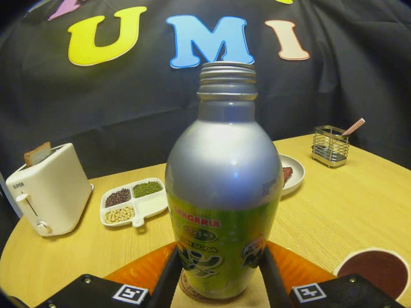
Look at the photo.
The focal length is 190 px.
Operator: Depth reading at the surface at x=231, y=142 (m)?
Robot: about 0.080 meters
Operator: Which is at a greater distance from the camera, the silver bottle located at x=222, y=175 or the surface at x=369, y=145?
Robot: the surface at x=369, y=145
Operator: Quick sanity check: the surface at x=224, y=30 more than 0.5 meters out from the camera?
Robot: yes
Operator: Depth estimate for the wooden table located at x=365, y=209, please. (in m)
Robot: about 0.231 meters
